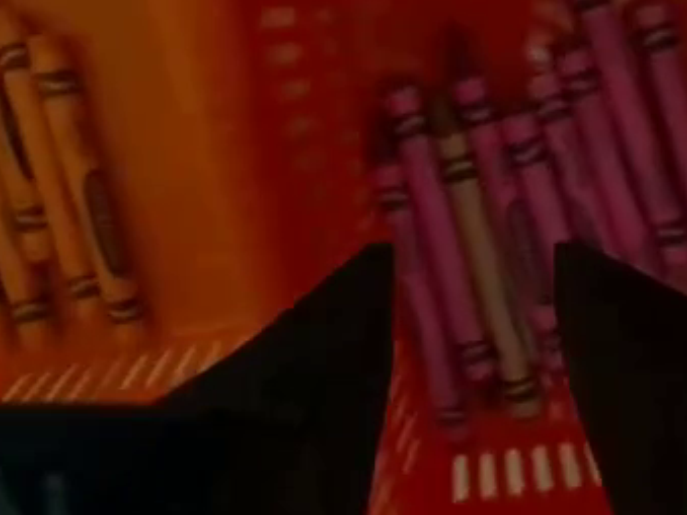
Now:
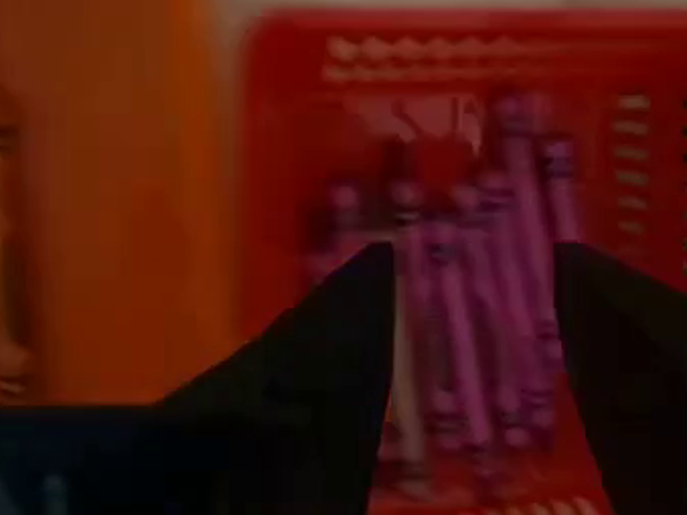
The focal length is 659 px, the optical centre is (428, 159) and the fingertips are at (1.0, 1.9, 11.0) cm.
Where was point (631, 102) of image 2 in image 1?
out of view
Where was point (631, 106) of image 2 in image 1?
out of view
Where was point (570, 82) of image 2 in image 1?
out of view
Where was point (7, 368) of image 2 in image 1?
[112, 295]
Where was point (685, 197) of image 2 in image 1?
out of view
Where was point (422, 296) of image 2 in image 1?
[504, 202]
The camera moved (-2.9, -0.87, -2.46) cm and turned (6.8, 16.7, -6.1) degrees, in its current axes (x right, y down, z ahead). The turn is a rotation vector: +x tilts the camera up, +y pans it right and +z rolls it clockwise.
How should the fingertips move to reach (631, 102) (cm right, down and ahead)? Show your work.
Match in image 1: out of view, so can't triangulate
Depth ≈ 18.6 cm
Right of the camera = (x - centre x) * depth / focal length = (631 - 428) * 18.6 / 659 = 5.7 cm
Down from the camera = (y - centre y) * depth / focal length = (102 - 159) * 18.6 / 659 = -1.6 cm
Offset = (right, down, depth) - fingertips = (5.7, -1.6, 18.6) - (1.0, 1.9, 11.0) = (4.7, -3.5, 7.6) cm
Between the fingers? no
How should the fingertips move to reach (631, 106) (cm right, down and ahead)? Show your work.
Match in image 1: out of view, so can't triangulate
Depth ≈ 18.6 cm
Right of the camera = (x - centre x) * depth / focal length = (631 - 428) * 18.6 / 659 = 5.7 cm
Down from the camera = (y - centre y) * depth / focal length = (106 - 159) * 18.6 / 659 = -1.5 cm
Offset = (right, down, depth) - fingertips = (5.7, -1.5, 18.6) - (1.0, 1.9, 11.0) = (4.7, -3.4, 7.6) cm
Between the fingers? no
